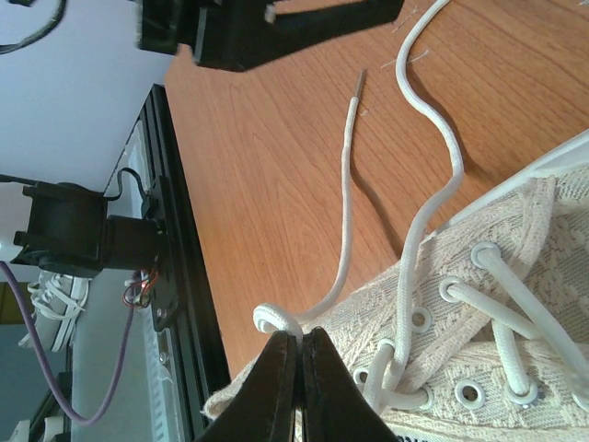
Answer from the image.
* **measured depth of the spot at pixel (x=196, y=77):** 45 cm.
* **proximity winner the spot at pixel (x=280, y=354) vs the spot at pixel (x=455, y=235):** The spot at pixel (x=280, y=354).
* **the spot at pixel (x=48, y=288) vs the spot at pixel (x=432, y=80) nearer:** The spot at pixel (x=432, y=80).
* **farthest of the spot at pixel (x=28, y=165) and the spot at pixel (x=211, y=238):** The spot at pixel (x=28, y=165).
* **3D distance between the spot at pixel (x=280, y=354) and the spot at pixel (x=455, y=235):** 8 cm.
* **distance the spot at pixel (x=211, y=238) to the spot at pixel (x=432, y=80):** 24 cm.
